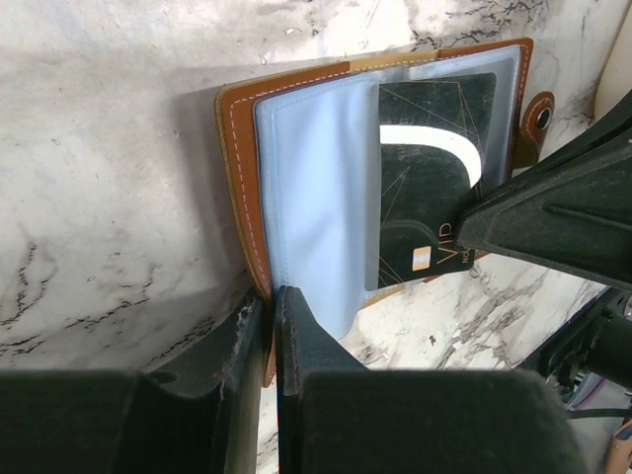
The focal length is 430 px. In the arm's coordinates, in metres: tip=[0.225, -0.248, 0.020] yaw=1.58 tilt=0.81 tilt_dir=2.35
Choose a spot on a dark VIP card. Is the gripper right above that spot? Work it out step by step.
Dark VIP card: pixel (434, 111)
Going straight down, the gripper lands at: (261, 287)
Offset right in the image ≈ 0.073 m
Offset up in the image ≈ 0.060 m
Image right, in the arm's axes = (cos(yaw), sin(yaw)) = (cos(1.58), sin(1.58)) = (-0.009, 1.000)
Image up, in the arm's axes = (-sin(yaw), cos(yaw)) = (-1.000, -0.009)
Move = offset right × image right + offset up × image up = 0.073 × (-0.009, 1.000) + 0.060 × (-1.000, -0.009) = (-0.061, 0.072) m
Goal = tip + move = (0.225, -0.248) + (-0.061, 0.072) = (0.164, -0.176) m
Distance to move = √((-0.061)² + 0.072²) = 0.094 m
Lined up (within 0.02 m)? 0.094 ≥ 0.02, so no
